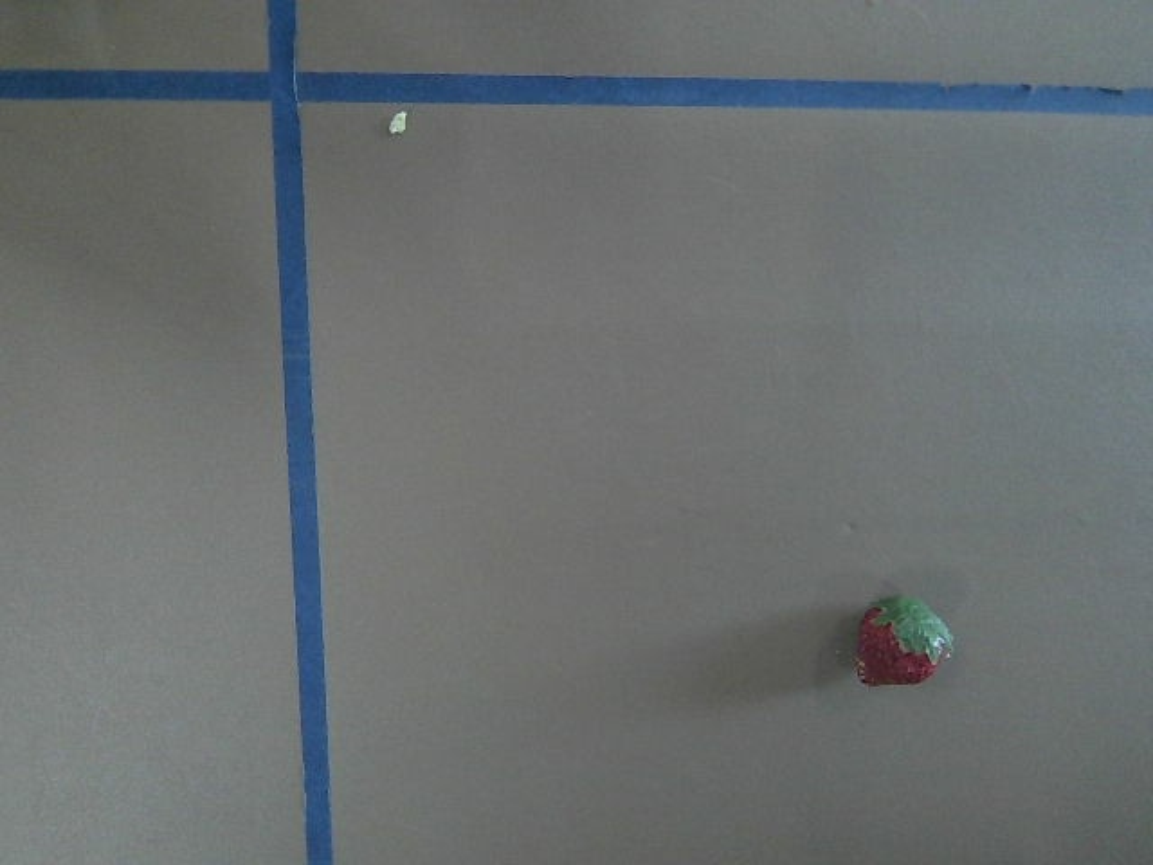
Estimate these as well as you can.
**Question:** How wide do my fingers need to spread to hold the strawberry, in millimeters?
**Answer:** Something like 33 millimetres.

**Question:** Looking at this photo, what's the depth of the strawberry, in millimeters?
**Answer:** That's 301 millimetres.

